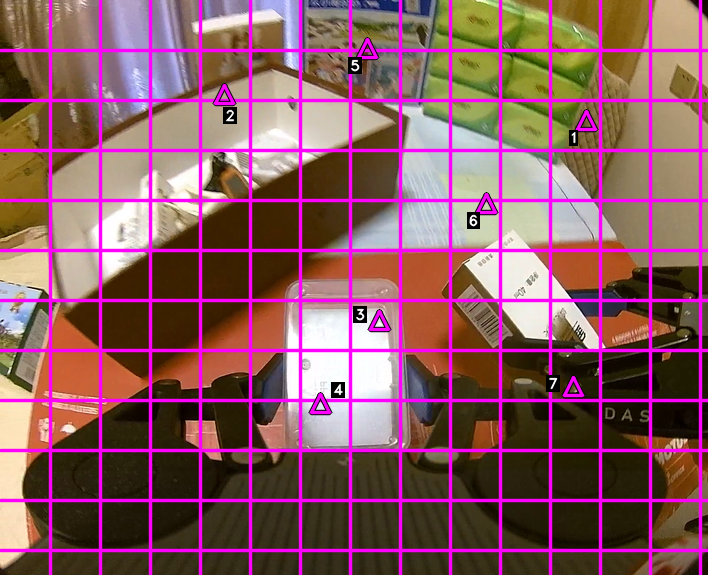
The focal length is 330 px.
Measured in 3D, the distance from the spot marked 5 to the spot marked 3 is 52.3 centimeters.
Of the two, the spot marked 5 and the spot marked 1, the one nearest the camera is the spot marked 5.
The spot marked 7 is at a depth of 10.6 centimeters.
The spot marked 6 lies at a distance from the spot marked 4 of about 37.0 centimeters.
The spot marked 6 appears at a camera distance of 40.2 centimeters.
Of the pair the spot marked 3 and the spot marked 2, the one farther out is the spot marked 2.
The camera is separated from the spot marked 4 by 12.9 centimeters.
